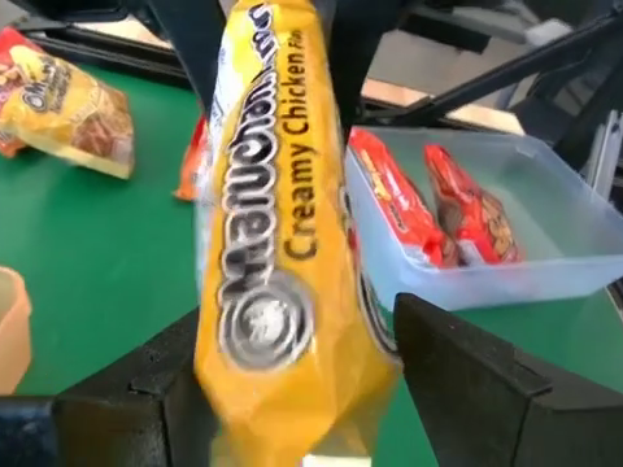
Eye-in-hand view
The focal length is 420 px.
Suppose the gripper grabbed at its current spot and missed the yellow packet at x=64, y=112; from the camera's view, was the yellow packet at x=64, y=112 to the right or left of the miss?
Left
If this image were split down the middle into two tiles, which tile would lack the yellow packet at x=64, y=112, left or right?
Right
